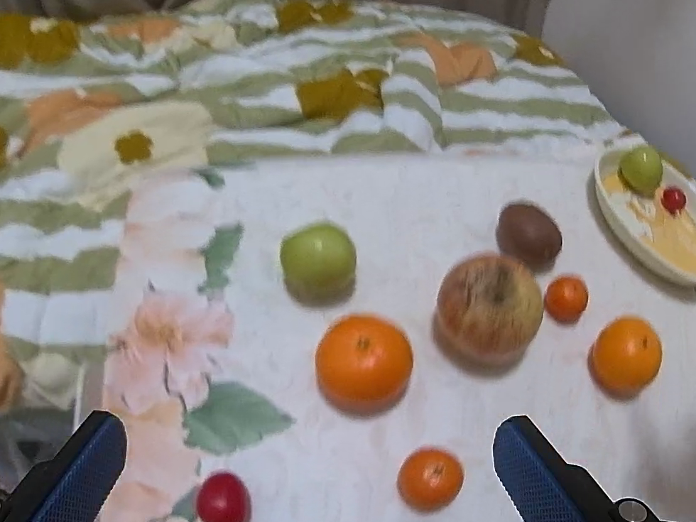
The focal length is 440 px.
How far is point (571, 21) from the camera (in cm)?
102.7
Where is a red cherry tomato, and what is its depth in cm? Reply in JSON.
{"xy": [224, 500], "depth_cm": 21.7}
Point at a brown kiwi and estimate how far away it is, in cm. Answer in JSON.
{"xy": [529, 231], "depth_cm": 31.6}
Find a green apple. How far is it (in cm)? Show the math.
Position in the image: (317, 260)
Endpoints: (283, 271), (356, 256)
Size in the image = √((356 - 283)² + (271 - 256)²) = 75 px
True size ≈ 5.1 cm
Distance = focal length · true size / size in the image = 440 · 5.1 / 75 = 29.9 cm
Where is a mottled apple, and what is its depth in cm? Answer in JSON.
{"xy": [490, 305], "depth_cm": 25.4}
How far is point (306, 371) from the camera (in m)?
0.287
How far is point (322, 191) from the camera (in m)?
0.383
